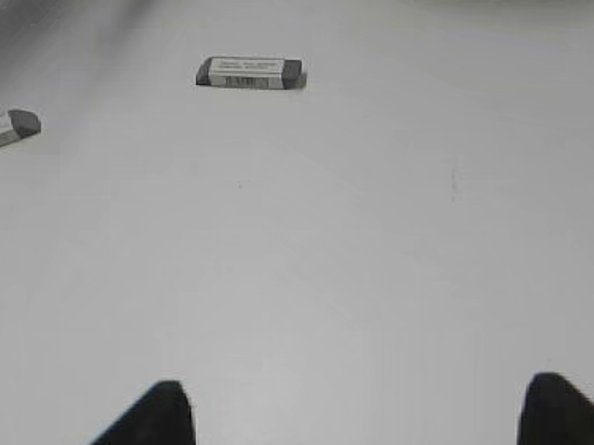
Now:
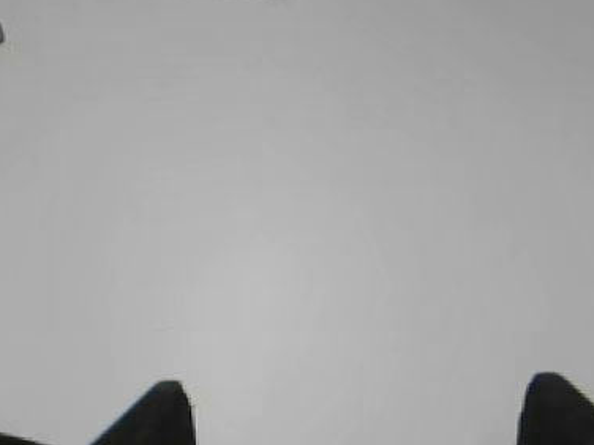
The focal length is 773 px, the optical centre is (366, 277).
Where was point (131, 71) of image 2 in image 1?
[156, 158]
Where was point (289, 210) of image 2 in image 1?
[302, 281]
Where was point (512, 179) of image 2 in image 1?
[512, 251]
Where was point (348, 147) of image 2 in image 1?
[357, 224]
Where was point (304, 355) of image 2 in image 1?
[315, 418]
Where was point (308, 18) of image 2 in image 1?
[320, 109]
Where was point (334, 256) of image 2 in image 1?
[343, 324]
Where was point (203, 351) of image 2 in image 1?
[217, 414]
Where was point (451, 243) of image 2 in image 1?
[455, 311]
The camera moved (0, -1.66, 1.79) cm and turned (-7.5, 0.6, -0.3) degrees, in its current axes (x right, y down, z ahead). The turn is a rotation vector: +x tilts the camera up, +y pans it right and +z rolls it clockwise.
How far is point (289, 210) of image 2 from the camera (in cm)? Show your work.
Same point in image 1: (302, 281)
Lens distortion: small
Corrected for the turn = (302, 281) rotated by (7.5, -0.6, 0.3) degrees = (294, 179)
Parallax in y = 179 − 210 = -31 px
Pixels from centre = 179 − 277 = -98 px
Depth = (focal length × move down − pixels from centre × move ahead) ÷ parallax = (773 × (-1.66) − (-98) × 1.79) ÷ (-31) = (-1283.18 − (-175.42)) ÷ (-31) = -1107.76 ÷ (-31) = 35.7 cm
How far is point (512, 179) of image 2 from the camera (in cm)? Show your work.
Same point in image 1: (512, 251)
Lens distortion: small
Corrected for the turn = (512, 251) rotated by (7.5, -0.6, 0.3) degrees = (506, 150)
Parallax in y = 150 − 179 = -29 px
Pixels from centre = 150 − 277 = -127 px
Depth = (focal length × move down − pixels from centre × move ahead) ÷ parallax = (773 × (-1.66) − (-127) × 1.79) ÷ (-29) = (-1283.18 − (-227.33)) ÷ (-29) = -1055.85 ÷ (-29) = 36.4 cm
